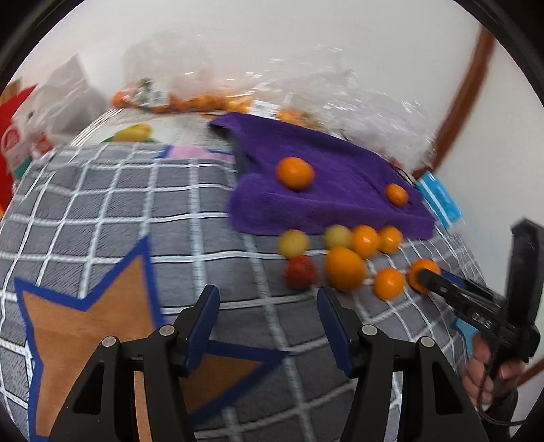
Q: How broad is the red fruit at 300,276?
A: about 2.4 cm
